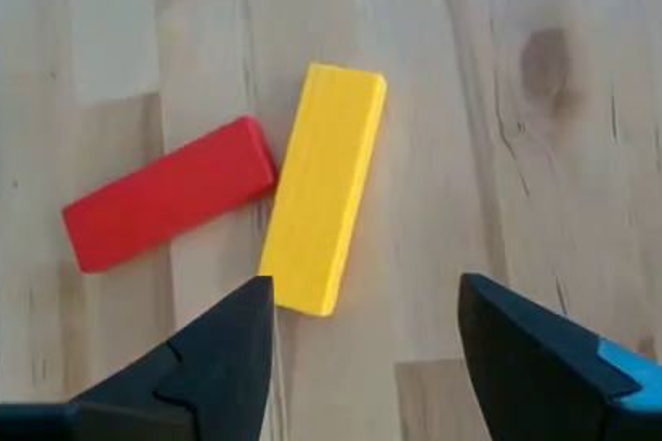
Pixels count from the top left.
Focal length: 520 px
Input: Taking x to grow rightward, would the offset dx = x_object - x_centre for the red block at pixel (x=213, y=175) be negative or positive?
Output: negative
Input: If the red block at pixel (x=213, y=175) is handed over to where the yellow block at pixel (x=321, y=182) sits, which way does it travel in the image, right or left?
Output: right
